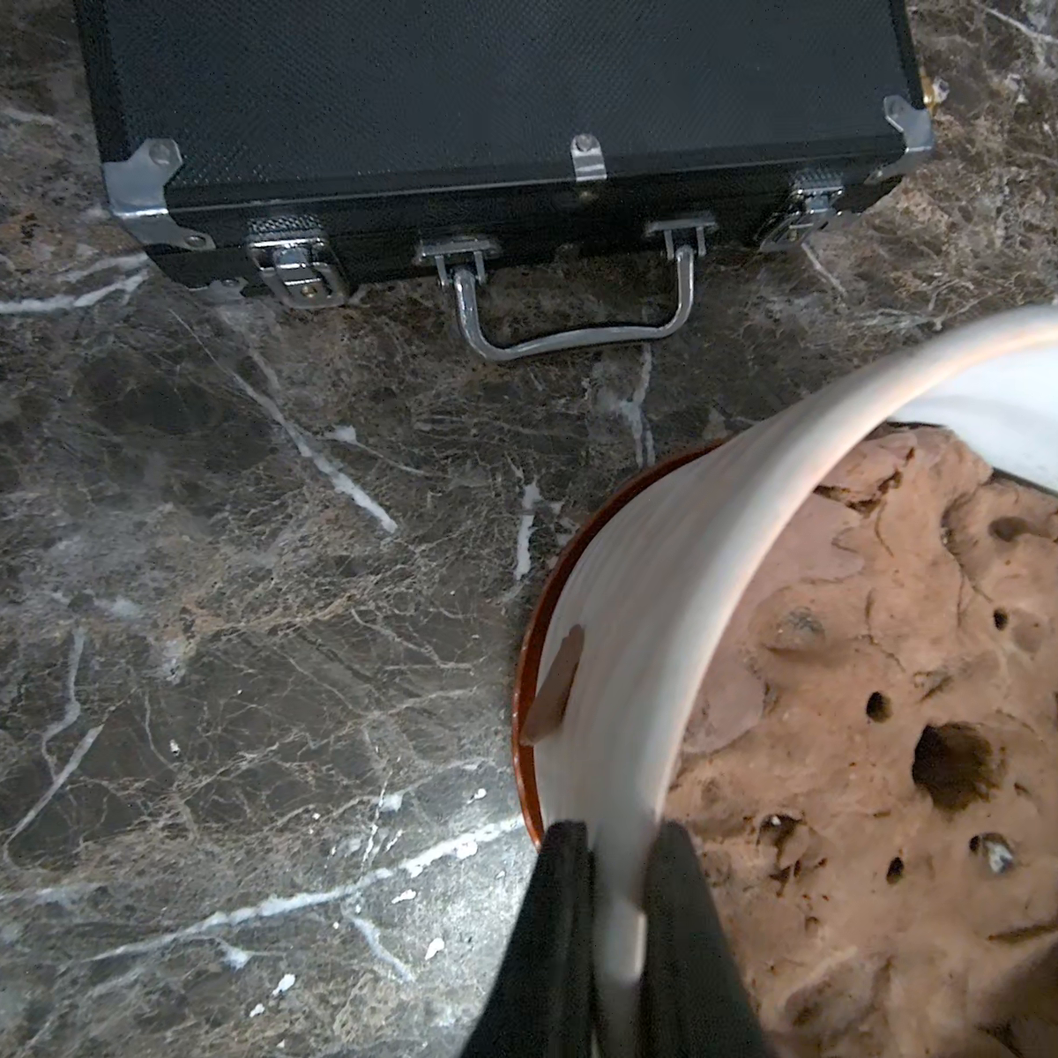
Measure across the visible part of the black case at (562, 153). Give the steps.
Actual span ≈ 29.1 cm
Edges: (100, 153), (924, 153)
Apparent span = 924 - 100 = 824 px
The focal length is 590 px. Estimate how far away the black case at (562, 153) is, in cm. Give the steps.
Depth = focal length · actual span / apparent span = 590 · 29.1 / 824 = 20.8 cm
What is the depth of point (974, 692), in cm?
14.3
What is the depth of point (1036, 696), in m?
0.146
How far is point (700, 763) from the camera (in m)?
0.127
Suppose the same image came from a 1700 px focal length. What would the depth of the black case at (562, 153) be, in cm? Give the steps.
Depth = focal length · actual span / apparent span = 1700 · 29.1 / 824 = 60.0 cm
